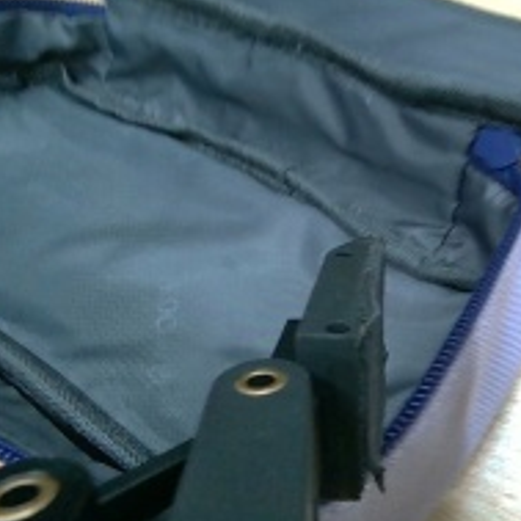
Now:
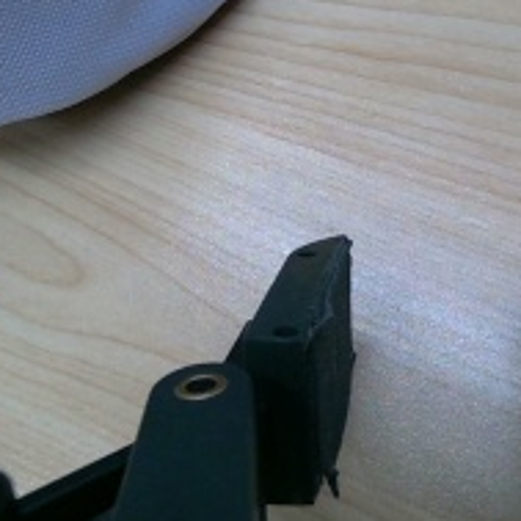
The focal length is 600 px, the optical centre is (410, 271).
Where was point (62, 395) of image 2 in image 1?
out of view
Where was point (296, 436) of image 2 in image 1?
on the gripper
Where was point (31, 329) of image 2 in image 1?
out of view
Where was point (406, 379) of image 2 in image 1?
out of view
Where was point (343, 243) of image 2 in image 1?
on the gripper
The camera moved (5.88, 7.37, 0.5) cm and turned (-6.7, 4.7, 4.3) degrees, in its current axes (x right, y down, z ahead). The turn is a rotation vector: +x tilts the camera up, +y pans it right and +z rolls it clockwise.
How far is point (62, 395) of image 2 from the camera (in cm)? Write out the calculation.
Match in image 1: out of view, so can't triangulate
Depth by eye ~ 10.4 cm
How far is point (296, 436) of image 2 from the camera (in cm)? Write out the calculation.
Match in image 1: it moves with the camera, so can't triangulate
Depth by eye ~ 7.2 cm
